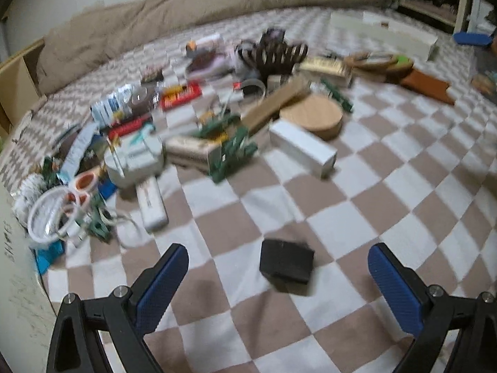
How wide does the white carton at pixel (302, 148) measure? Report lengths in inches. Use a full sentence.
Measured across, the white carton at pixel (302, 148) comes to 1.0 in.
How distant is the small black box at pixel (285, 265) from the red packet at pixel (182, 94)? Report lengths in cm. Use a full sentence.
The 3D distance between the red packet at pixel (182, 94) and the small black box at pixel (285, 265) comes to 29.0 cm.
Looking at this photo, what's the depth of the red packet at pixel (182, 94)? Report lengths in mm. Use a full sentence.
The red packet at pixel (182, 94) sits 285 mm from the camera.
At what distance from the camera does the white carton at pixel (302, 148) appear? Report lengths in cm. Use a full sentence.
Measured from the camera, the white carton at pixel (302, 148) is 17.8 cm away.
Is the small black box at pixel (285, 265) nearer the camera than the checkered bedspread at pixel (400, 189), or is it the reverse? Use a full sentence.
Of the small black box at pixel (285, 265) and the checkered bedspread at pixel (400, 189), the camera is closer to the small black box.
